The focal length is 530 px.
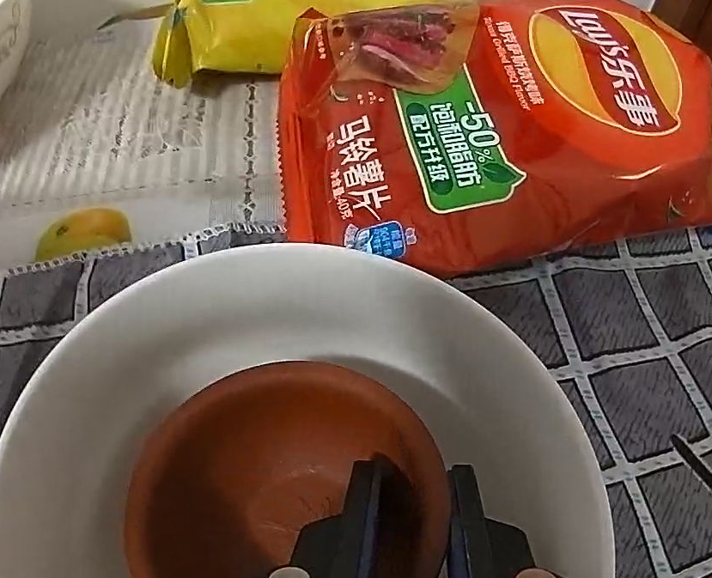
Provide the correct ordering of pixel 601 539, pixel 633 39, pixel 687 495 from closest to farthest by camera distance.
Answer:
pixel 601 539 → pixel 687 495 → pixel 633 39

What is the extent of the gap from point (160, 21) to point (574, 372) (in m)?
0.306

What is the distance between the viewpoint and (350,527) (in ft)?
0.286

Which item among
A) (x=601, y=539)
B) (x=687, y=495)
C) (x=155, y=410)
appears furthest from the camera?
(x=687, y=495)

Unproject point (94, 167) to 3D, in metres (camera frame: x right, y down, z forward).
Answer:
(-0.118, -0.056, 0.214)

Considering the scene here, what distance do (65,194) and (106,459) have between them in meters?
0.145

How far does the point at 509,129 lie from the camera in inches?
6.01

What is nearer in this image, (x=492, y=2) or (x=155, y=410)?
(x=155, y=410)

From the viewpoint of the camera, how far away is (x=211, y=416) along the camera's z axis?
0.378 feet

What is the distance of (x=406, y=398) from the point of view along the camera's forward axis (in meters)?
0.119

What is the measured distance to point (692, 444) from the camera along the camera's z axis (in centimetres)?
14.8

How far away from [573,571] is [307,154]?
0.133m

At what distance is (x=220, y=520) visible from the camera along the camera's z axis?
11.3cm

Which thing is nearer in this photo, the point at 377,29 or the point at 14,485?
the point at 14,485

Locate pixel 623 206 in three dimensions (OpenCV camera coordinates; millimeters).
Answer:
(87, -29, 157)

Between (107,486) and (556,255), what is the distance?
0.164m

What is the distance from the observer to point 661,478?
140 millimetres

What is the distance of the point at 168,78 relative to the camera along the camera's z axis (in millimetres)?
214

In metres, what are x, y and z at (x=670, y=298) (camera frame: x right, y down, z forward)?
(0.125, 0.001, 0.186)

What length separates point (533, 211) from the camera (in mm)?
150

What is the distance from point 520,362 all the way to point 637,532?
0.081 meters

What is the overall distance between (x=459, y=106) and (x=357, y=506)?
119mm

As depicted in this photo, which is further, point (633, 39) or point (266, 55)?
point (266, 55)
